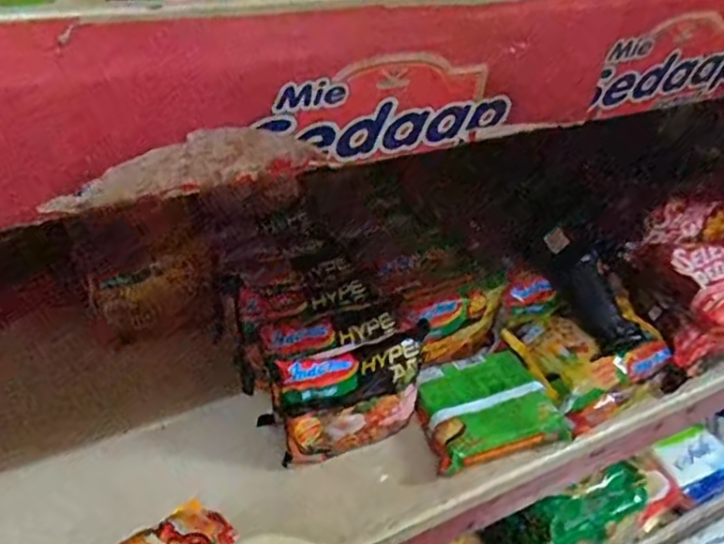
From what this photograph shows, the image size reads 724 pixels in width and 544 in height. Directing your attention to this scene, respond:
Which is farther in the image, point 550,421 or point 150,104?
point 550,421

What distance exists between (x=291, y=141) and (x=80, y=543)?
1.343ft

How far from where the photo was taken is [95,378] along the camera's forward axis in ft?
2.130

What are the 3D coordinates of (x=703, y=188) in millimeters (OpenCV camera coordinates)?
(359, -88, 681)

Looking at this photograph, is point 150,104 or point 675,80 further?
point 675,80

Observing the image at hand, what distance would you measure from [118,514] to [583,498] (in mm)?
583

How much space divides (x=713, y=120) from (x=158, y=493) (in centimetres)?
61.4

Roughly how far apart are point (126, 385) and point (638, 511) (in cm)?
72.4

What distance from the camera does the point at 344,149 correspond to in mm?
254

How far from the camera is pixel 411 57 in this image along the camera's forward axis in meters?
0.245

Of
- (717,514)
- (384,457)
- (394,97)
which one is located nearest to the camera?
(394,97)

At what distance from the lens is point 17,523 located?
49.9 cm

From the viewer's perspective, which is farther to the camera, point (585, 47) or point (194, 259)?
point (194, 259)

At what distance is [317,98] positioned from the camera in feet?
0.772

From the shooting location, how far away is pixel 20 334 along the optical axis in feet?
2.060

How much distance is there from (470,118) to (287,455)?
0.375 metres

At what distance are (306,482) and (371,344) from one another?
128 mm

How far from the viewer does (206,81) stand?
21.4 cm

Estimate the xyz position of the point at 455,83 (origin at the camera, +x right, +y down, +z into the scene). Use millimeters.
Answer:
(38, -76, 262)

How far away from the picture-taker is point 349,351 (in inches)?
21.31

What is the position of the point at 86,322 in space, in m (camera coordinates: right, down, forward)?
(-0.273, 0.050, 0.643)

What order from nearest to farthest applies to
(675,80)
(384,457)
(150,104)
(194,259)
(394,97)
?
(150,104) → (394,97) → (675,80) → (384,457) → (194,259)

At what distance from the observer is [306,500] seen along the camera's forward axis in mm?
533
